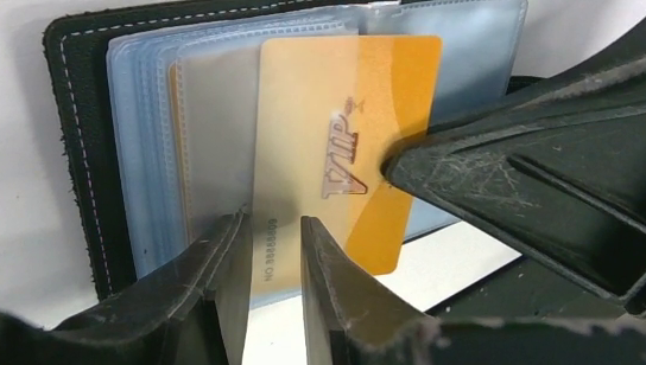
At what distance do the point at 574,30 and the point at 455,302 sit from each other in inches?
5.55

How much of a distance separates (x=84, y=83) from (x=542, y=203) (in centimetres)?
13.2

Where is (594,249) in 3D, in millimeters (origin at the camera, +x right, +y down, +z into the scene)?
(84, 21, 166)

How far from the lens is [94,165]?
12.3 cm

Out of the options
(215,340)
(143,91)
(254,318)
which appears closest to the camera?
(215,340)

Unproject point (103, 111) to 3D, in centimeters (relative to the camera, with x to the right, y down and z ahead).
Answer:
(-5.2, -1.7, 11.9)

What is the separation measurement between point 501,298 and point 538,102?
166 mm

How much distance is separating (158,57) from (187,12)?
0.014 metres

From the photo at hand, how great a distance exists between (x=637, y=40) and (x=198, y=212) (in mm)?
146

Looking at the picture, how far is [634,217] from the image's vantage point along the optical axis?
0.518ft

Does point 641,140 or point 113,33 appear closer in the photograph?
point 113,33

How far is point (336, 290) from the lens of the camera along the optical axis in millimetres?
88

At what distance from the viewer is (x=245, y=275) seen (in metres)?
0.143

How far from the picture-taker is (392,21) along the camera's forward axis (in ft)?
0.495

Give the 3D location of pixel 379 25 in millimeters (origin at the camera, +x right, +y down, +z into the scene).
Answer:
(16, -46, 149)

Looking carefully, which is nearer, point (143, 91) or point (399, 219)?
point (143, 91)

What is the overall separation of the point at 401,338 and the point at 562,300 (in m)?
0.345

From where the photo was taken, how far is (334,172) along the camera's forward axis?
6.18 inches

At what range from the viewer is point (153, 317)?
7.4cm

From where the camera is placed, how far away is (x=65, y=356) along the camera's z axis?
39 mm

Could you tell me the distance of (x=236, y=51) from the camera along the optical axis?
0.414 feet

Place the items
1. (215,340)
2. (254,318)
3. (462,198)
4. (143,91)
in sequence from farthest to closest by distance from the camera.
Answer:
1. (254,318)
2. (462,198)
3. (143,91)
4. (215,340)
